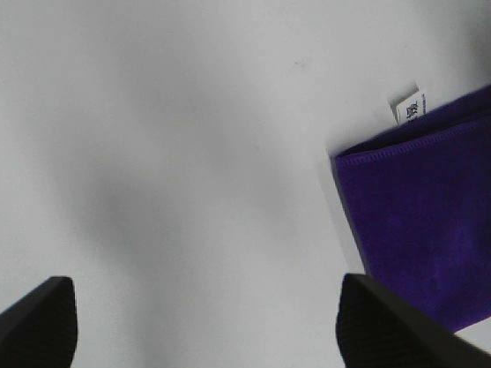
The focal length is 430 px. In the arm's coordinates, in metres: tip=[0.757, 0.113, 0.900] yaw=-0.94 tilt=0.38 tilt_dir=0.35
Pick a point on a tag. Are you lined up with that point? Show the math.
Tag: at (407, 106)
Where the gripper would land: (174, 239)
Offset right in the image: about 0.163 m
Offset up in the image: about 0.094 m
Image right, in the arm's axes = (cos(yaw), sin(yaw)) = (cos(-0.94), sin(-0.94)) = (0.590, -0.808)
Image up, in the arm's axes = (-sin(yaw), cos(yaw)) = (0.808, 0.590)
Move = offset right * image right + offset up * image up = 0.163 * (0.590, -0.808) + 0.094 * (0.808, 0.590) = (0.172, -0.076) m
Goal = tip + move = (0.757, 0.113) + (0.172, -0.076) = (0.929, 0.037) m
Distance to move = sqrt(0.172^2 + (-0.076)^2) = 0.188 m
Lined up (within 0.02 m)? 0.188 >= 0.02, so no
